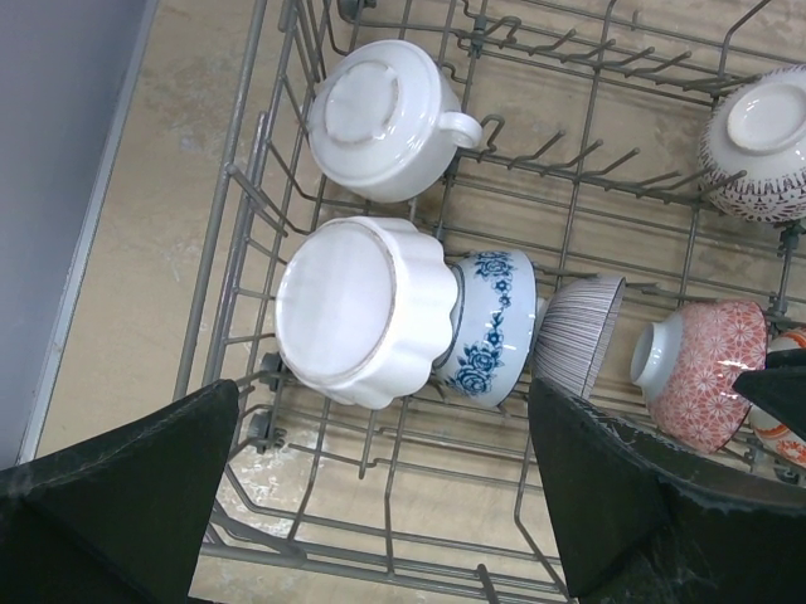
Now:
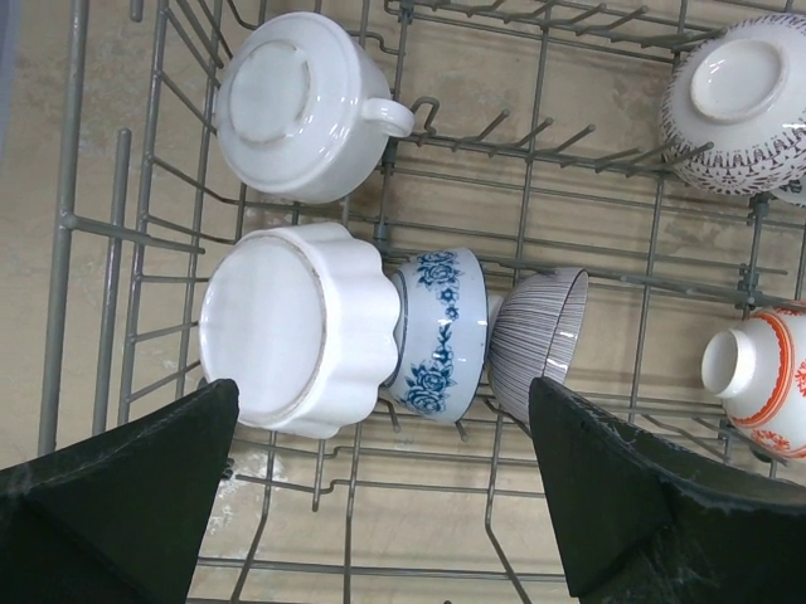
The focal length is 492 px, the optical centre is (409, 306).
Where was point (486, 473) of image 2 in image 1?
[517, 471]
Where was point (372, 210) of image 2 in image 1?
[431, 216]
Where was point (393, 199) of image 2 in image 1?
[450, 209]
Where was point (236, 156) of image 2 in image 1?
[325, 154]
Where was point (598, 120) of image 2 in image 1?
[641, 153]
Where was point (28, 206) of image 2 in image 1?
[134, 192]
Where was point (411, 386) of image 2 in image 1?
[462, 365]
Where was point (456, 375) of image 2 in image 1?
[504, 357]
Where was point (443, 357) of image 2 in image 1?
[494, 340]
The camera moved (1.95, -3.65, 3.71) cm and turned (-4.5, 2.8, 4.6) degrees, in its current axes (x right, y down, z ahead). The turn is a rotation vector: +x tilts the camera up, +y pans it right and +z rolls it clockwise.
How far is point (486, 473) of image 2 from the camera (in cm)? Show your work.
Same point in image 1: (517, 471)
Lens distortion: small
With the camera's turn undone = (517, 471) rotated by (4.5, -2.8, -4.6) degrees = (501, 420)
Parallax in y = 420 − 473 = -53 px
Pixels from centre = 420 − 306 = 114 px
Depth = (focal length × move down − pixels from centre × move ahead) ÷ parallax = (492 × (-3.65) − 114 × 3.71) ÷ (-53) = (-1795.8 − 422.94) ÷ (-53) = -2218.74 ÷ (-53) = 41.9 cm
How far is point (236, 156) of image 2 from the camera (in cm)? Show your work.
Same point in image 1: (325, 154)
Lens distortion: small
With the camera's turn undone = (325, 154) rotated by (4.5, -2.8, -4.6) degrees = (283, 117)
Parallax in x = 283 − 236 = 47 px
Pixels from centre = 283 − 409 = -126 px
Depth = (focal length × move right − pixels from centre × move ahead) ÷ parallax = (492 × 1.95 − (-126) × 3.71) ÷ 47 = (959.4 − (-467.46)) ÷ 47 = 1426.86 ÷ 47 = 30.4 cm
